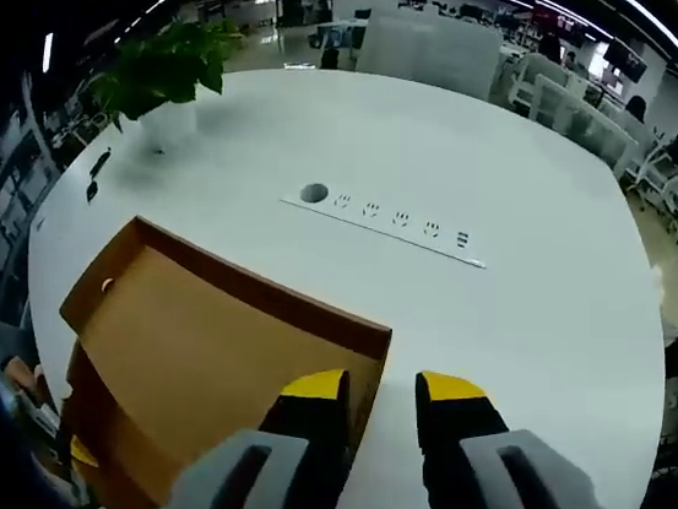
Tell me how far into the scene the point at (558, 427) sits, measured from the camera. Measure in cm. about 15.6 centimeters
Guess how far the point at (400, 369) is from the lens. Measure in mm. about 226 millimeters
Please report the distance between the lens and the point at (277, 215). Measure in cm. about 34.6 centimeters
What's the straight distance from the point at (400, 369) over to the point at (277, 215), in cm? about 24.8 centimeters
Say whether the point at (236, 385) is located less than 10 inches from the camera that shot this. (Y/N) Y
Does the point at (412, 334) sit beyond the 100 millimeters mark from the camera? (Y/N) Y
